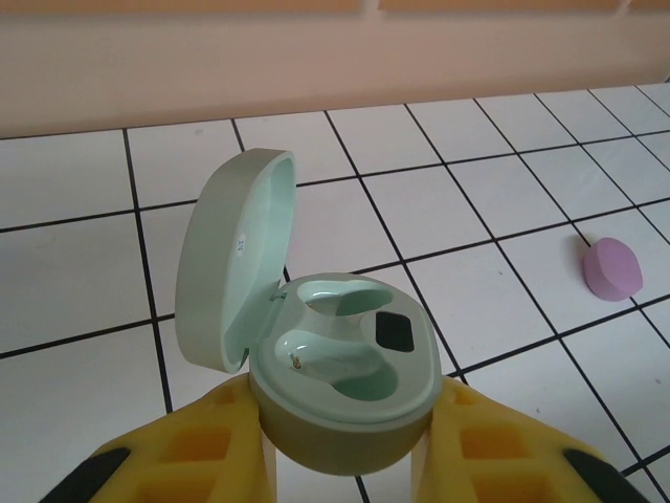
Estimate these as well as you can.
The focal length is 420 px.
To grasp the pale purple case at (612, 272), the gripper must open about 0.047m.
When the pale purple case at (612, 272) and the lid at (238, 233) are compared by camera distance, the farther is the pale purple case.
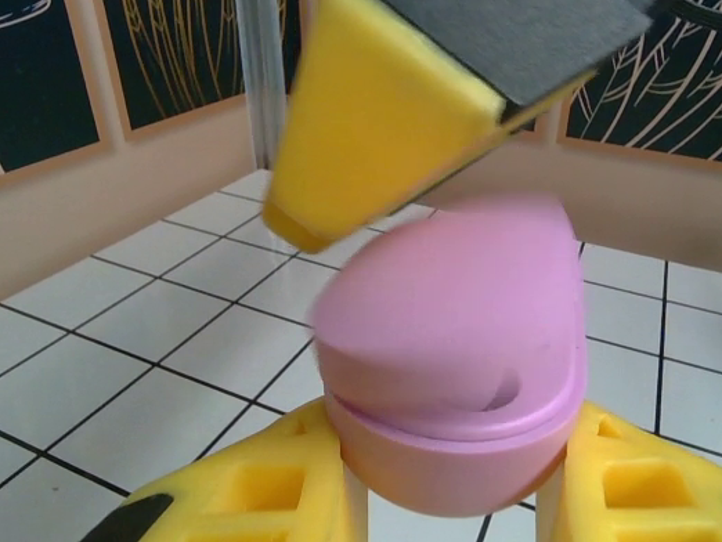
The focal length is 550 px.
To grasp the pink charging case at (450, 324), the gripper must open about 0.040m.
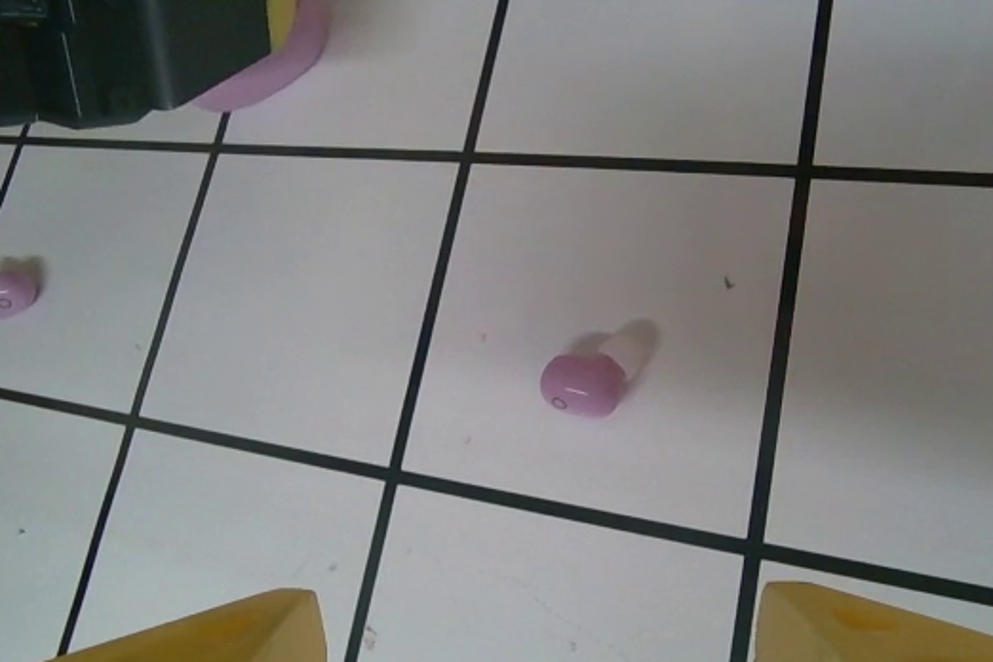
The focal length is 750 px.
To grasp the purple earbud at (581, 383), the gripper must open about 0.017m.
